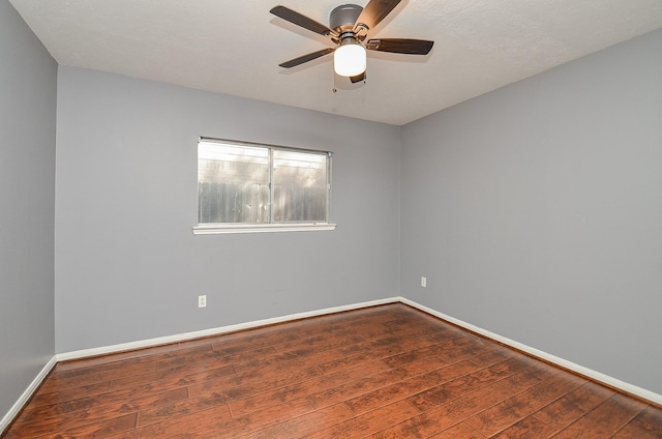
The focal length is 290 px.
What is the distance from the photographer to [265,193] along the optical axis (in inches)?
128

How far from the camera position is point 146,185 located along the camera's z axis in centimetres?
270

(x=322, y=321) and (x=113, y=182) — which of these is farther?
(x=322, y=321)

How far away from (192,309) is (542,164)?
3489 mm

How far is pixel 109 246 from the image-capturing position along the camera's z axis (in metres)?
2.56

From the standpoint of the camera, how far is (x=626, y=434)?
1.68 meters

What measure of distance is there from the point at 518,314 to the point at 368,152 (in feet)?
7.99

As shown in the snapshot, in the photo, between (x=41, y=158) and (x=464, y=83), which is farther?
(x=464, y=83)

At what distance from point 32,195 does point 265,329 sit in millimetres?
2215

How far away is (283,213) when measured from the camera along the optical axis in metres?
3.39

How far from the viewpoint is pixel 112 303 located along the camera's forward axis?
8.43 ft

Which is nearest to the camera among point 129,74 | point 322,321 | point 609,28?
point 609,28

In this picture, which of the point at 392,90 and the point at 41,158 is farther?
the point at 392,90

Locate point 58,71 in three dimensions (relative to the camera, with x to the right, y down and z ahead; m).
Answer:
(-2.23, -1.21, 2.39)

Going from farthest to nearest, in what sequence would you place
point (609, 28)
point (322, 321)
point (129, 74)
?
1. point (322, 321)
2. point (129, 74)
3. point (609, 28)

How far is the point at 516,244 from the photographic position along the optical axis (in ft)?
8.96

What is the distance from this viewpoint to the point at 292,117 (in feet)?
11.0

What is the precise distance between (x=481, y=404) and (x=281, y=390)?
135 centimetres

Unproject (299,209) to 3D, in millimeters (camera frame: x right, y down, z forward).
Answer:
(-377, -118, 3486)

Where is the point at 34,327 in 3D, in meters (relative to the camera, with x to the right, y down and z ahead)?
(-2.09, 0.76, 2.05)

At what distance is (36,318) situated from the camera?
208cm

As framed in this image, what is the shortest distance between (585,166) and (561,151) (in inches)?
8.6

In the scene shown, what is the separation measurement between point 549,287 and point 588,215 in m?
0.66
